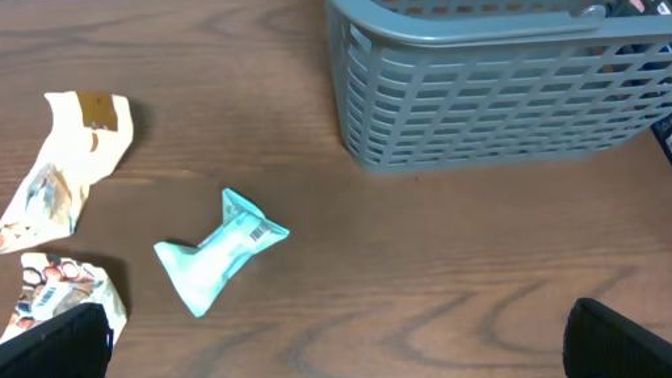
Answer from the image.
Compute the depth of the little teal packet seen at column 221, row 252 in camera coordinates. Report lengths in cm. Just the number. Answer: 42.9
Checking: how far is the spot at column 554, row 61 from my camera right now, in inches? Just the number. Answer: 12.7
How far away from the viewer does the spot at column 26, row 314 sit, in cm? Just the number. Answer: 41.1
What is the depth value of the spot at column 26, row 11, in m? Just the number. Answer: 0.598
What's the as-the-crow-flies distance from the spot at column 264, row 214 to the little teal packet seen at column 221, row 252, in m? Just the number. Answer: 0.078
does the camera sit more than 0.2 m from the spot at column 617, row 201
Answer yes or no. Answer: yes
